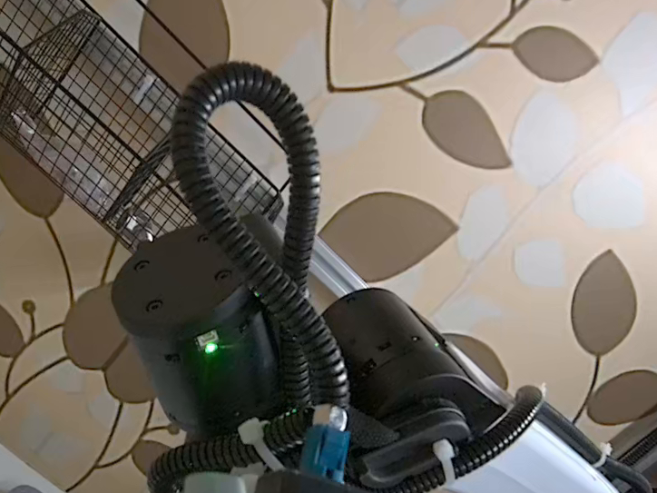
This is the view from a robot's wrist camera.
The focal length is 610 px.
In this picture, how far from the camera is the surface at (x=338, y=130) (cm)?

68.7 centimeters

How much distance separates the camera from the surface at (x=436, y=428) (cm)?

26.0 centimeters

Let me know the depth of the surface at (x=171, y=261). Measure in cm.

23.7 centimeters

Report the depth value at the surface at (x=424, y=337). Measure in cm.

29.8 centimeters

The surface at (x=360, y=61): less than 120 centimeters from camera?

Yep

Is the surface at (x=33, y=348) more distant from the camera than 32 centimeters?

Yep

